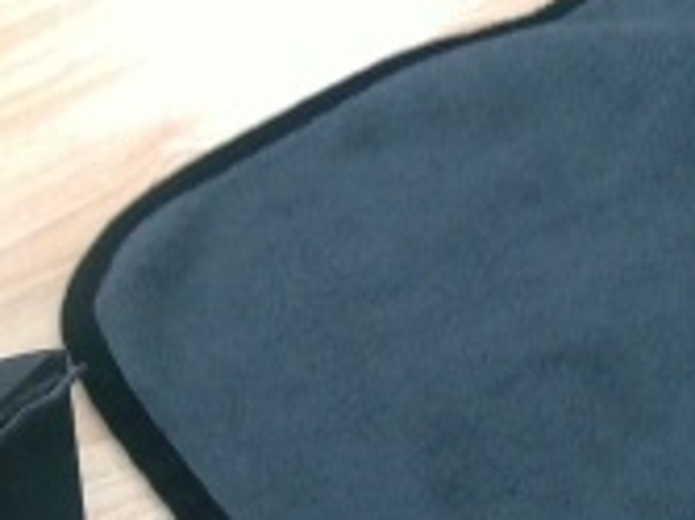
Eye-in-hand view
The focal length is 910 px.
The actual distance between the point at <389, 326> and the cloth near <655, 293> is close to 71 millimetres.
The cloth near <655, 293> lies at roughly 235 millimetres from the camera.
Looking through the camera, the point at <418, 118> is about 273 millimetres away.
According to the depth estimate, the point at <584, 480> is 203 millimetres from the camera.
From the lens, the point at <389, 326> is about 229 millimetres away.
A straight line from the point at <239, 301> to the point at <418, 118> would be 82 millimetres long.
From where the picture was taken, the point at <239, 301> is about 232 millimetres away.
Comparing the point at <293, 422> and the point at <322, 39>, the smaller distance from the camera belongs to the point at <293, 422>.
